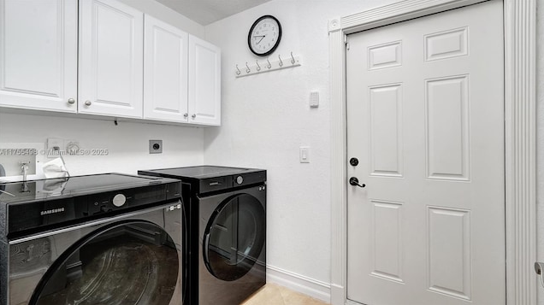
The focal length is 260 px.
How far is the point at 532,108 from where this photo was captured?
132cm

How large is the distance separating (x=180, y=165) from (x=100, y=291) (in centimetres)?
134

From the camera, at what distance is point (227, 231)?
1.78 meters

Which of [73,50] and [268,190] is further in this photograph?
[268,190]

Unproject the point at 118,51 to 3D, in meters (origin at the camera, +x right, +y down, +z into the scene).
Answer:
(-0.95, -0.62, 1.62)

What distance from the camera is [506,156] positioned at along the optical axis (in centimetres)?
139

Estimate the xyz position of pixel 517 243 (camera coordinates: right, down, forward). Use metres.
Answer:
(1.27, 0.47, 1.36)

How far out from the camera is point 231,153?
2.42 m

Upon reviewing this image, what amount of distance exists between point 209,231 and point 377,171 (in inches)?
46.8

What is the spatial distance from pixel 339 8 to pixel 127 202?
1819mm

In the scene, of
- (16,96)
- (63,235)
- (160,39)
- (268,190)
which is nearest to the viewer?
(63,235)

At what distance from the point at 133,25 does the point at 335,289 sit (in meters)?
2.25

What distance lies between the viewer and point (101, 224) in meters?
1.15

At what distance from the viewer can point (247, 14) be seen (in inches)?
91.1

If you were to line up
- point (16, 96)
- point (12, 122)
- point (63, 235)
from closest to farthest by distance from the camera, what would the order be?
point (63, 235), point (16, 96), point (12, 122)

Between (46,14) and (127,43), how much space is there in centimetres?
40

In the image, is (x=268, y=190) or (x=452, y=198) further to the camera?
(x=268, y=190)

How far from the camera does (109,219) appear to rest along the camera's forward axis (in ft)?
3.88

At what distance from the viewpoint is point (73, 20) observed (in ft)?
4.68

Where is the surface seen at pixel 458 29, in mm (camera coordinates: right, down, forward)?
(1098, -726, 1546)

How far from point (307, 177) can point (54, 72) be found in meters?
1.67

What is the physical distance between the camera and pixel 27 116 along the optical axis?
1.54 metres

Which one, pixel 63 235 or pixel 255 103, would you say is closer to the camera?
pixel 63 235
